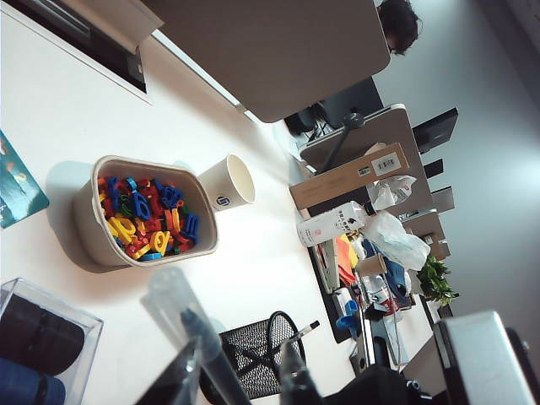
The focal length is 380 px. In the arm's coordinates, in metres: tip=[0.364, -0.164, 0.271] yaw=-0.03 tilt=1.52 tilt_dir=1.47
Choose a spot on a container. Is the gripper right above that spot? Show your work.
Container: pixel (102, 248)
Where the gripper would land: left of the image
Offset right in the image ≈ 0.035 m
Offset up in the image ≈ 0.200 m
Image right, in the arm's axes = (cos(yaw), sin(yaw)) = (cos(-0.03), sin(-0.03)) = (1.000, -0.030)
Image up, in the arm's axes = (-sin(yaw), cos(yaw)) = (0.030, 1.000)
Move = offset right · image right + offset up · image up = 0.035 · (1.000, -0.030) + 0.200 · (0.030, 1.000) = (0.041, 0.199) m
Target = tip + move = (0.364, -0.164) + (0.041, 0.199) = (0.405, 0.035) m
Distance to move = √(0.041² + 0.199²) = 0.203 m
Lined up (within 0.02 m)? 0.203 ≥ 0.02, so no
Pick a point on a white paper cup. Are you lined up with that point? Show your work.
White paper cup: pixel (228, 181)
Where the gripper would land: left of the image
Offset right in the image ≈ 0.111 m
Offset up in the image ≈ 0.372 m
Image right, in the arm's axes = (cos(yaw), sin(yaw)) = (cos(-0.03), sin(-0.03)) = (1.000, -0.030)
Image up, in the arm's axes = (-sin(yaw), cos(yaw)) = (0.030, 1.000)
Move = offset right · image right + offset up · image up = 0.111 · (1.000, -0.030) + 0.372 · (0.030, 1.000) = (0.122, 0.369) m
Target = tip + move = (0.364, -0.164) + (0.122, 0.369) = (0.486, 0.205) m
Distance to move = √(0.122² + 0.369²) = 0.389 m
Lined up (within 0.02 m)? 0.389 ≥ 0.02, so no
